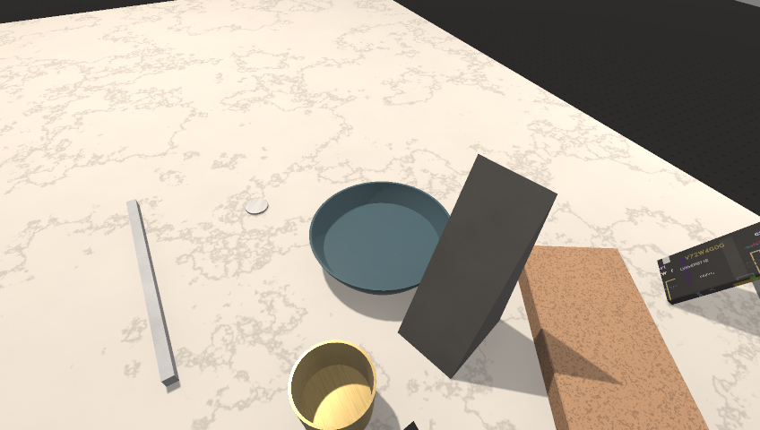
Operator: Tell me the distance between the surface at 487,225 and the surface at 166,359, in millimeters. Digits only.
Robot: 232
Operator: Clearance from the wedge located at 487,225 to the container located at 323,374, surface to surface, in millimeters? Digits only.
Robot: 41
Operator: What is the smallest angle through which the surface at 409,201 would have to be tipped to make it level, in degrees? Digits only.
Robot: 63
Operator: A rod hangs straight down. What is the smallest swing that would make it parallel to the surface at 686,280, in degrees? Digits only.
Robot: 33
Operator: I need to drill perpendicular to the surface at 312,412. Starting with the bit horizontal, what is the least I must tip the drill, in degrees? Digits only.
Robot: 90
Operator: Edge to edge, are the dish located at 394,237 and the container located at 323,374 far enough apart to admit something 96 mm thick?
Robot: no
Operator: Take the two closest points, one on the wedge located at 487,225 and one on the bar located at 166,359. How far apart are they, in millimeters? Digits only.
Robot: 154
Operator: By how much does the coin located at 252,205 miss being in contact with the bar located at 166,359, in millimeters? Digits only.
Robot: 88
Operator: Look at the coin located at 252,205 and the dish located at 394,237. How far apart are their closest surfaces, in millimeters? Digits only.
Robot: 65
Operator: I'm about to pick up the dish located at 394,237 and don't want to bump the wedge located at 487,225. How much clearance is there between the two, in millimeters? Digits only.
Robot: 3
